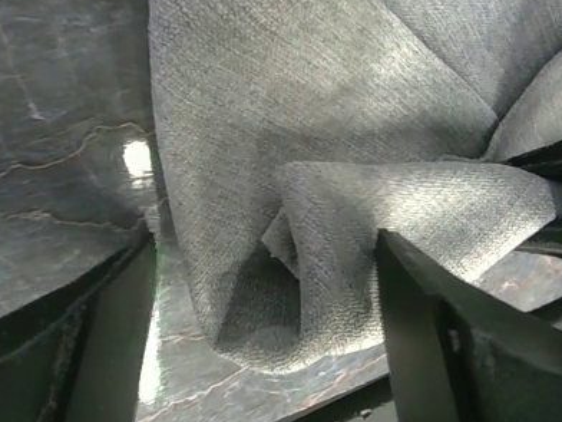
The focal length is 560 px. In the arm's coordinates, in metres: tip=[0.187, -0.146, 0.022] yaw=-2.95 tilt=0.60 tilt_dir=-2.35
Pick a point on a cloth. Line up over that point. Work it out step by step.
Cloth: pixel (396, 9)
Going straight down, the gripper lands at: (240, 218)
Offset right in the image ≈ 0.049 m
Offset up in the image ≈ 0.053 m
Image right, in the arm's axes = (cos(yaw), sin(yaw)) = (cos(-2.95), sin(-2.95)) = (-0.982, -0.190)
Image up, in the arm's axes = (-sin(yaw), cos(yaw)) = (0.190, -0.982)
Move = offset right × image right + offset up × image up = 0.049 × (-0.982, -0.190) + 0.053 × (0.190, -0.982) = (-0.038, -0.061) m
Target = tip + move = (0.187, -0.146) + (-0.038, -0.061) = (0.149, -0.207) m
Length of the move = √((-0.038)² + (-0.061)²) = 0.072 m
Lined up before the move (within 0.02 m)? 0.072 ≥ 0.02, so no
